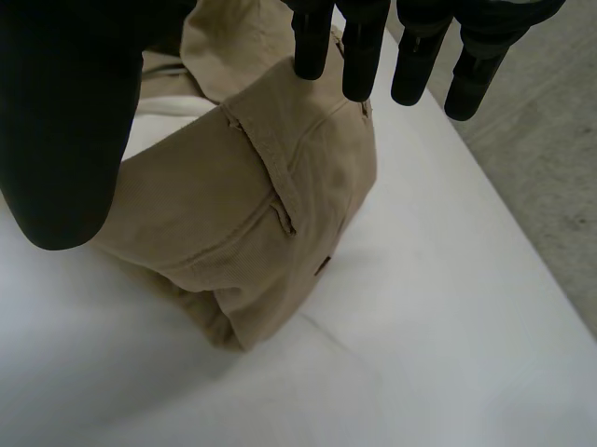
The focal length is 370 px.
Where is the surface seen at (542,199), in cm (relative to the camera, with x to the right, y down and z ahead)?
(39.8, -3.3, 58.7)

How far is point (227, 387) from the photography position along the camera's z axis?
19.3 cm

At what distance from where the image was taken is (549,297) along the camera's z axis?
0.526m

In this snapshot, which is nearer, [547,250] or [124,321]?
[124,321]

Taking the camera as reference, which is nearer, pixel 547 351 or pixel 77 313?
pixel 77 313

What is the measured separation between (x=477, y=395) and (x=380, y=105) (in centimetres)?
40.0

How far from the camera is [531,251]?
58.0 centimetres

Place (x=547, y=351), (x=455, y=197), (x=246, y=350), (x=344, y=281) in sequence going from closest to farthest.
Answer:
(x=246, y=350)
(x=344, y=281)
(x=547, y=351)
(x=455, y=197)

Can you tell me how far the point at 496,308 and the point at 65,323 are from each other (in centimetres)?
41.4

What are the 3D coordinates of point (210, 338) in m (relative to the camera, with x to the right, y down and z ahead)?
(-0.047, 0.065, 0.202)

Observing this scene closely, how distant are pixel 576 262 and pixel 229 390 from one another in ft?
1.944

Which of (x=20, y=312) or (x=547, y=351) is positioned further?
(x=547, y=351)

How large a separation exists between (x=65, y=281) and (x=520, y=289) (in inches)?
20.18

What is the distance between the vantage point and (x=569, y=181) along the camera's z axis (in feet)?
1.836

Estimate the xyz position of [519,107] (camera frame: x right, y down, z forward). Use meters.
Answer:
(0.372, -0.188, 0.606)

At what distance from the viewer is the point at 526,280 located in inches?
19.90

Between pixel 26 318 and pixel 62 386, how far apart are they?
0.034m

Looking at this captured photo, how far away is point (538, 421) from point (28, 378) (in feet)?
1.334

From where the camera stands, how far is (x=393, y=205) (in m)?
0.397

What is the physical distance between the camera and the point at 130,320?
0.184 m

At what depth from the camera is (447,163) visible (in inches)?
22.53

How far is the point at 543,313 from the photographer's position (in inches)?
18.93

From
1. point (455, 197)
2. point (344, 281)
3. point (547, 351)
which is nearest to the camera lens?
point (344, 281)
